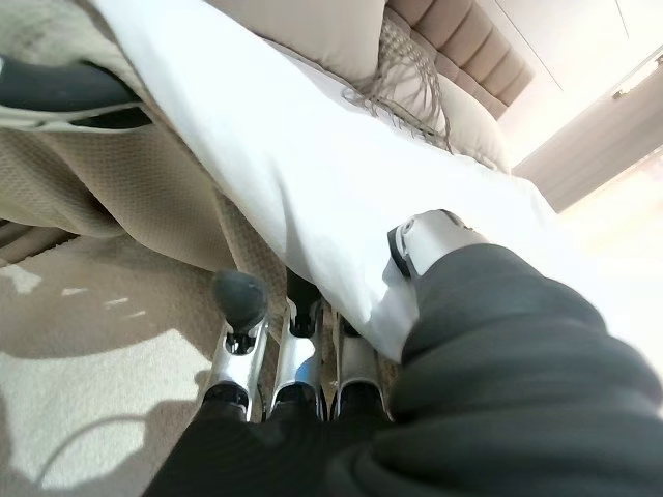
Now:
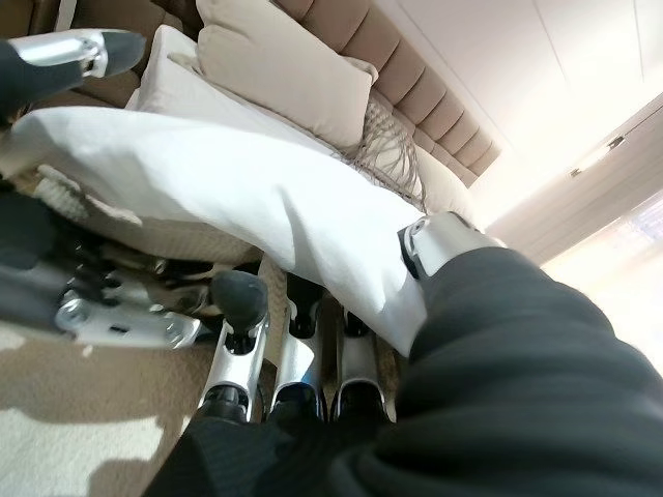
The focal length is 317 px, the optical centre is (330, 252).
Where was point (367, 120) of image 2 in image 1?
[382, 45]
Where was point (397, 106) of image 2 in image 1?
[415, 27]
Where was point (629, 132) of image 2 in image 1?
out of view
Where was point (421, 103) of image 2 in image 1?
[442, 21]
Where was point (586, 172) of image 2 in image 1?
[631, 93]
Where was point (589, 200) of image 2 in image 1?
[632, 126]
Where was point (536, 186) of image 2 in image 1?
[572, 114]
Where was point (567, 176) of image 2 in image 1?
[608, 100]
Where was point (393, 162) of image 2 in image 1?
[413, 93]
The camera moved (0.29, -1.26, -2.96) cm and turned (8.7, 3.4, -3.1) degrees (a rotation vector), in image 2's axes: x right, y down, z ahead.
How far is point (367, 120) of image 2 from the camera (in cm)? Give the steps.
In image 1: (382, 45)
Lens distortion: small
Without the rotation = (382, 45) rotated by (-8.7, -3.4, 3.1) degrees = (368, 112)
Parallax in y = 112 - 120 = -8 px, too small to triangulate
Estimated depth ~ 121.2 cm
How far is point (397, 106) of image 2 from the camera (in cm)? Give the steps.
In image 1: (415, 27)
Lens distortion: small
Without the rotation = (415, 27) rotated by (-8.7, -3.4, 3.1) degrees = (398, 99)
Parallax in y = 99 - 106 = -7 px, too small to triangulate
Estimated depth ~ 149.7 cm
